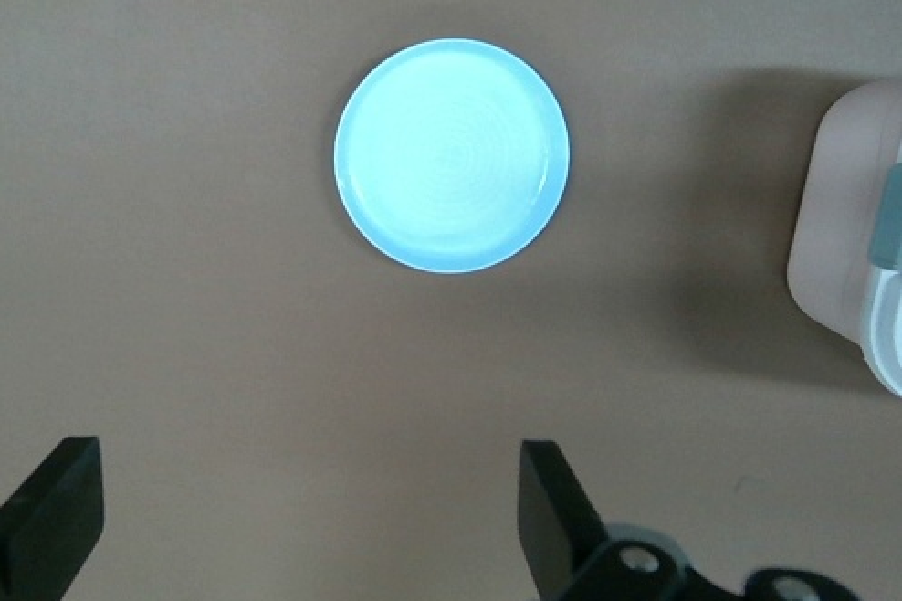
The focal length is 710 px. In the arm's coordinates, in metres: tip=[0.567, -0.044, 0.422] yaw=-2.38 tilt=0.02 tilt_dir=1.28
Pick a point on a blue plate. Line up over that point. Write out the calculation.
Blue plate: at (451, 136)
Spot straight below the gripper: (353, 236)
Gap right in the picture ≈ 0.080 m
Gap up in the picture ≈ 0.081 m
Picture right, in the arm's axes = (cos(yaw), sin(yaw)) = (cos(-2.38), sin(-2.38)) = (-0.724, -0.690)
Picture up, in the arm's axes = (-sin(yaw), cos(yaw)) = (0.690, -0.724)
Move = gap right × picture right + gap up × picture up = 0.080 × (-0.724, -0.690) + 0.081 × (0.690, -0.724) = (-0.002, -0.114) m
Target = tip + move = (0.567, -0.044) + (-0.002, -0.114) = (0.565, -0.158) m
Length of the move = √((-0.002)² + (-0.114)²) = 0.114 m
Lined up before moving (within 0.02 m)? 0.114 ≥ 0.02, so no
